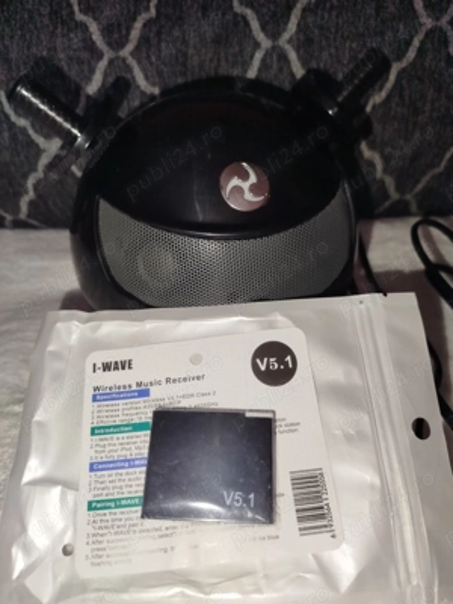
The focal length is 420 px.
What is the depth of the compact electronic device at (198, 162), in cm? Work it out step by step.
Edges: (9, 97), (390, 67)
Real span ≈ 21.1 cm
Span in pixels = √((390 − 9)² + (97 − 67)²) = 382 px
Distance = focal length × real span ÷ span in pixels = 420 × 21.1 ÷ 382 = 23.2 cm
